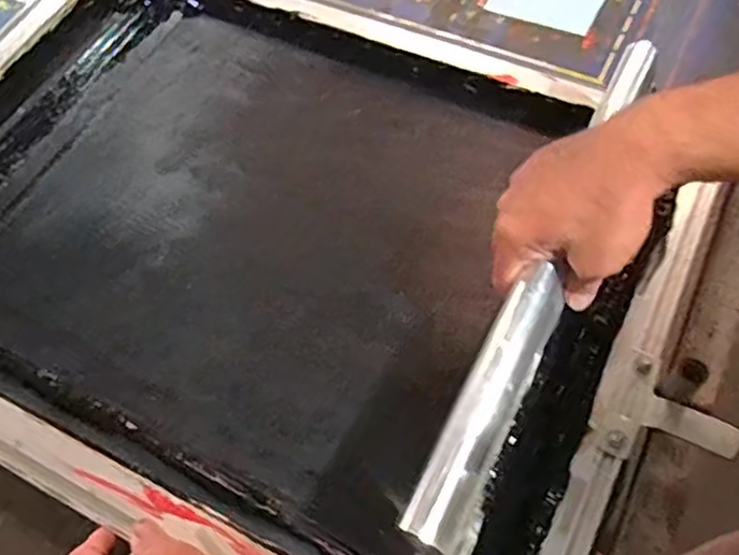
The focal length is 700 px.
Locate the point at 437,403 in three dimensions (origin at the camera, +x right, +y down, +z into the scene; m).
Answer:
(0.053, 0.097, 0.546)

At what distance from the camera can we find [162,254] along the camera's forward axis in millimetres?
659

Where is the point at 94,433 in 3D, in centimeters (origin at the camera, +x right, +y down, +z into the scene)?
(-21.6, 12.2, 56.6)

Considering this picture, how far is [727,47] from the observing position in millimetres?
722

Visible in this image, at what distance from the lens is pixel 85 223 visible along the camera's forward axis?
691 mm

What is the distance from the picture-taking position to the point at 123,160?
0.726 m

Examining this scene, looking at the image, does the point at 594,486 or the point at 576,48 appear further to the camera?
the point at 576,48

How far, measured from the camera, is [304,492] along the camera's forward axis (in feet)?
1.738

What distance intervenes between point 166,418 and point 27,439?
10.0cm

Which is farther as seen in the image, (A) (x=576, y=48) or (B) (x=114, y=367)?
(A) (x=576, y=48)

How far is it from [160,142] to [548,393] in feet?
1.506

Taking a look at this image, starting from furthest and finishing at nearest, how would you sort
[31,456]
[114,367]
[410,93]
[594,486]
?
[410,93]
[114,367]
[31,456]
[594,486]

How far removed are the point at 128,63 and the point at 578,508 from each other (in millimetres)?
643

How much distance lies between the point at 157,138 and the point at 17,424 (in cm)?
31.4

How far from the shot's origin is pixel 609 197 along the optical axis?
402mm

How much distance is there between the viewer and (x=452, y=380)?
55.4 centimetres

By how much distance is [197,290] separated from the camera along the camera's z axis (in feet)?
2.080

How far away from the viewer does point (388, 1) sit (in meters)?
0.775

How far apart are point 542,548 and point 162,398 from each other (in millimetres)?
314

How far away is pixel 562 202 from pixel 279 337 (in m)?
0.280

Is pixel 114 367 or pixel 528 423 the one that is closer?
pixel 528 423

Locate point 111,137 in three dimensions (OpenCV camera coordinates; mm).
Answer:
(-269, -148, 742)

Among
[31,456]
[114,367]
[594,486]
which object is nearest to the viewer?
[594,486]
